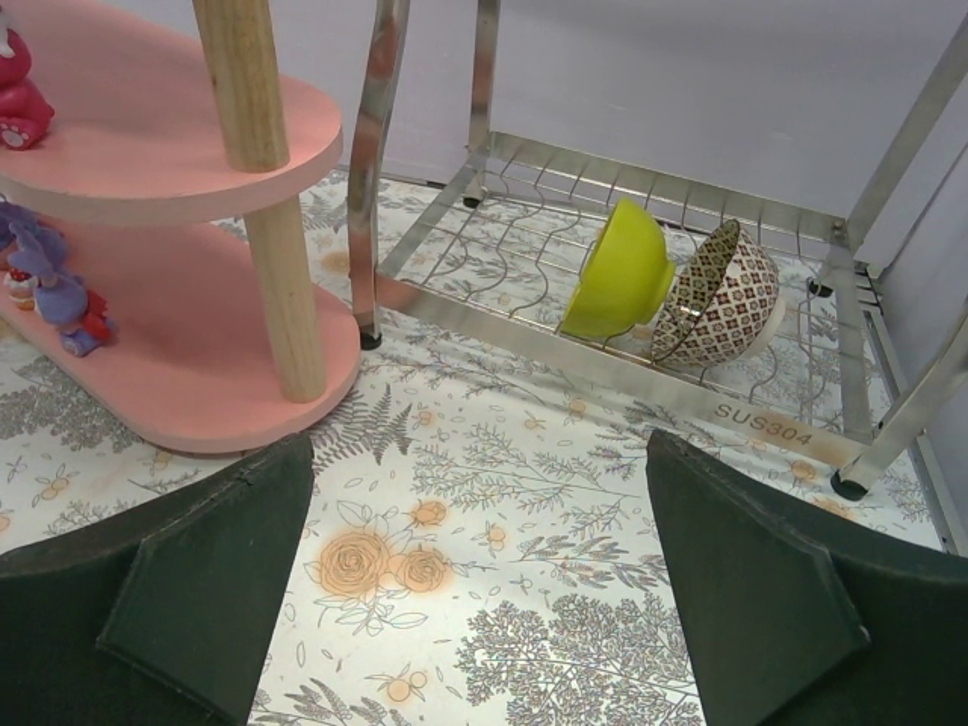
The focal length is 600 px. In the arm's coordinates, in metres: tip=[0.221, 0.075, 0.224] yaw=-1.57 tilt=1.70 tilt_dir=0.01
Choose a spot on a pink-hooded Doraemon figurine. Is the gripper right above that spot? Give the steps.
Pink-hooded Doraemon figurine: at (24, 112)
Spot straight below the gripper: (450, 722)
Offset right in the image: about -0.218 m
Offset up in the image: about 0.189 m
Image right, in the arm's axes = (cos(yaw), sin(yaw)) = (cos(-1.57), sin(-1.57)) = (0.001, -1.000)
Image up, in the arm's axes = (-sin(yaw), cos(yaw)) = (1.000, 0.001)
Move = offset right * image right + offset up * image up = -0.218 * (0.001, -1.000) + 0.189 * (1.000, 0.001) = (0.189, 0.218) m
New position = tip + move = (0.221, 0.075) + (0.189, 0.218) = (0.410, 0.293) m
Distance to move = sqrt(0.189^2 + 0.218^2) = 0.289 m
Lined up (within 0.02 m)? 0.289 >= 0.02, so no
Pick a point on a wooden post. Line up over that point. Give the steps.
Wooden post: at (233, 26)
Spot straight below the gripper: (450, 722)
Offset right in the image: about -0.106 m
Offset up in the image: about 0.175 m
Image right, in the arm's axes = (cos(yaw), sin(yaw)) = (cos(-1.57), sin(-1.57)) = (0.001, -1.000)
Image up, in the arm's axes = (-sin(yaw), cos(yaw)) = (1.000, 0.001)
Move = offset right * image right + offset up * image up = -0.106 * (0.001, -1.000) + 0.175 * (1.000, 0.001) = (0.175, 0.106) m
New position = tip + move = (0.221, 0.075) + (0.175, 0.106) = (0.396, 0.181) m
Distance to move = sqrt(0.175^2 + 0.106^2) = 0.205 m
Lined up before moving (within 0.02 m)? 0.205 >= 0.02, so no
